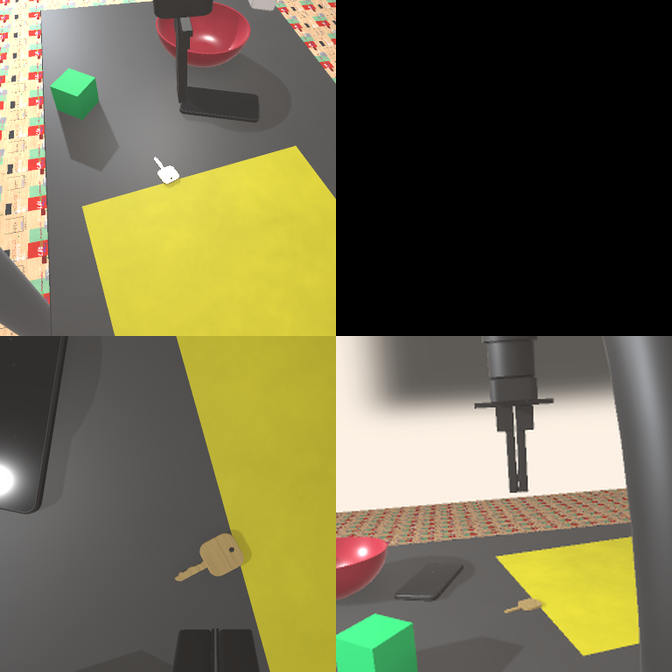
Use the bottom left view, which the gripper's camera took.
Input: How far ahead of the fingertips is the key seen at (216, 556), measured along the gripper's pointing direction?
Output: Along where the gripper points, the separation between its tips and the key seen at (216, 556) is 15.1 cm.
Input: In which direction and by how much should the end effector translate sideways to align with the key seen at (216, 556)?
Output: The arm's lateral step to align the jaws with the key seen at (216, 556) is 0.2 cm right.
